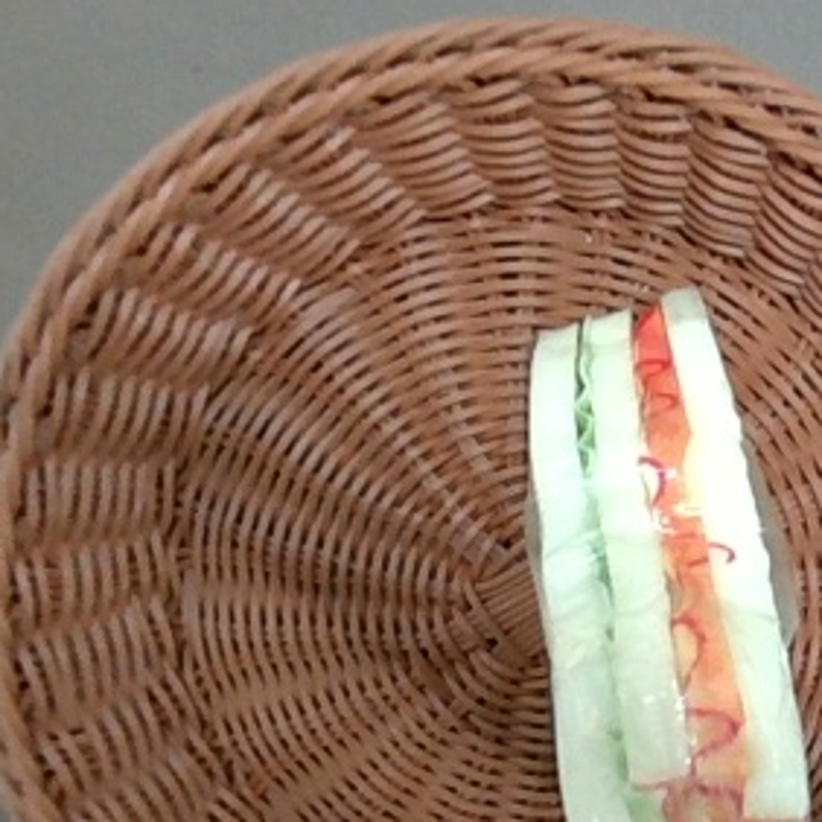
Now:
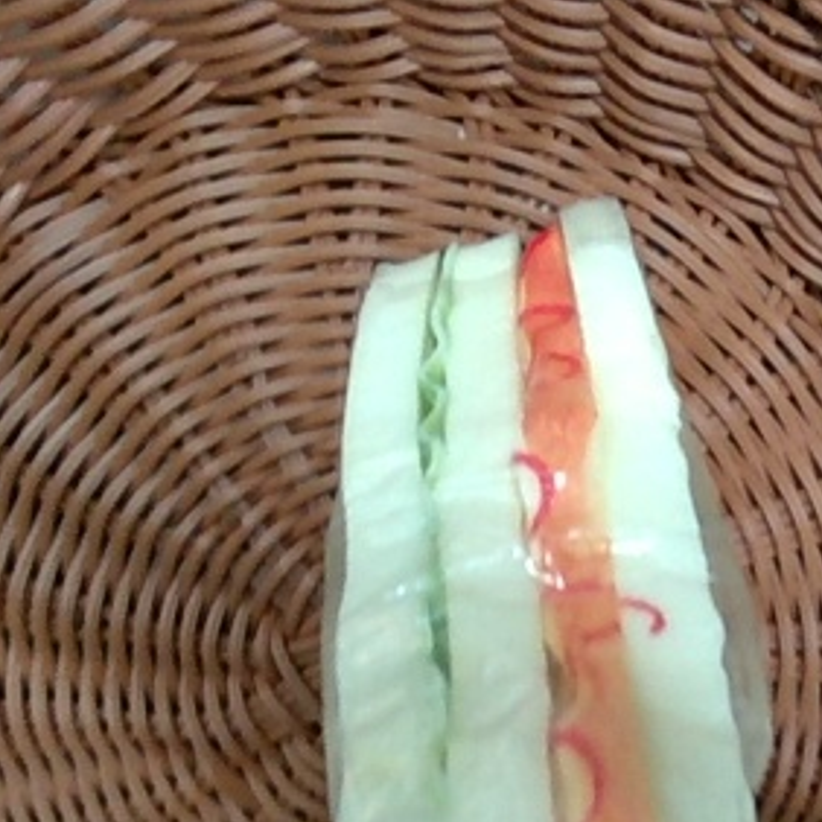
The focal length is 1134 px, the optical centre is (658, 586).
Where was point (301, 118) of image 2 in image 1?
[482, 231]
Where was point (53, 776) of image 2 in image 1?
[314, 677]
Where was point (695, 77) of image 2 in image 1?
[747, 205]
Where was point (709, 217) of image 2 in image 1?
[757, 291]
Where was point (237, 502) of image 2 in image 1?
[441, 490]
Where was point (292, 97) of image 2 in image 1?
[476, 216]
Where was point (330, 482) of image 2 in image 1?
[504, 475]
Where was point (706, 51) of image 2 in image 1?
[755, 191]
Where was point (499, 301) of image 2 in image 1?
[622, 358]
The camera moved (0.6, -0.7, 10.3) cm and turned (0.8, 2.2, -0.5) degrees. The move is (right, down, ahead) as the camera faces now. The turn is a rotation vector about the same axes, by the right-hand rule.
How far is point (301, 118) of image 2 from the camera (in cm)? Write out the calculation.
In image 1: (482, 231)
Lens distortion: small
Without the rotation = (482, 231) rotated by (-0.8, -2.2, 0.5) degrees = (441, 244)
Parallax in x = 441 - 301 = 140 px
Pixels from centre = 441 - 658 = -217 px
Depth = (focal length * move right - pixels from centre * move ahead) / parallax = (1134 * 0.6 - (-217) * 10.3) / 140 = (680.4 - (-2235.1)) / 140 = 2915.5 / 140 = 20.8 cm
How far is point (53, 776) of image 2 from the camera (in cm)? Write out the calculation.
In image 1: (314, 677)
Lens distortion: small
Without the rotation = (314, 677) rotated by (-0.8, -2.2, 0.5) degrees = (265, 691)
Parallax in x = 265 - 53 = 212 px
Pixels from centre = 265 - 658 = -393 px
Depth = (focal length * move right - pixels from centre * move ahead) / parallax = (1134 * 0.6 - (-393) * 10.3) / 212 = (680.4 - (-4047.9)) / 212 = 4728.3 / 212 = 22.3 cm
